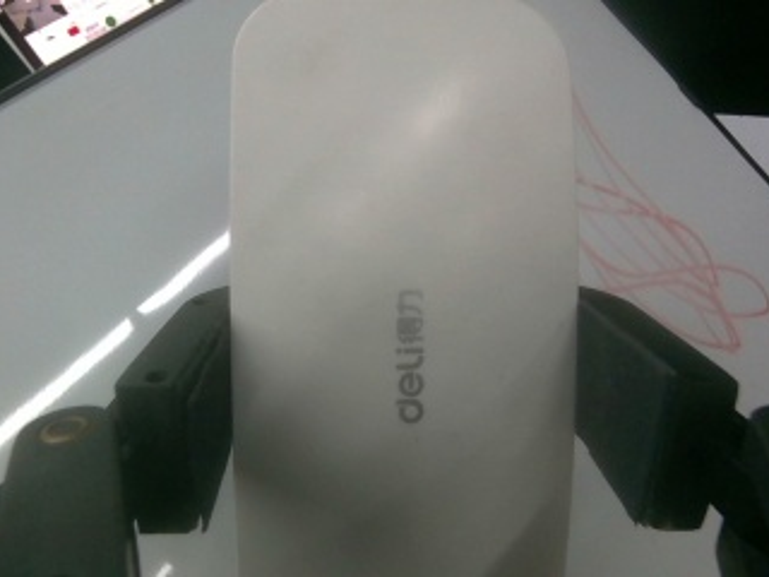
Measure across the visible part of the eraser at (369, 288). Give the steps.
Physical span ≈ 6.0 cm
Edge pixels: (231, 288), (575, 288)
Span in pixels = 575 - 231 = 344 px
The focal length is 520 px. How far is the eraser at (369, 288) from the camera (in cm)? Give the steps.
Distance = focal length * physical span / span in pixels = 520 * 6.0 / 344 = 9.1 cm
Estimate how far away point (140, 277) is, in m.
0.160
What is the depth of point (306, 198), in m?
0.090
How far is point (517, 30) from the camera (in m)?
0.093
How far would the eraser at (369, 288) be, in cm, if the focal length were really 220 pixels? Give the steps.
Distance = focal length * physical span / span in pixels = 220 * 6.0 / 344 = 3.8 cm
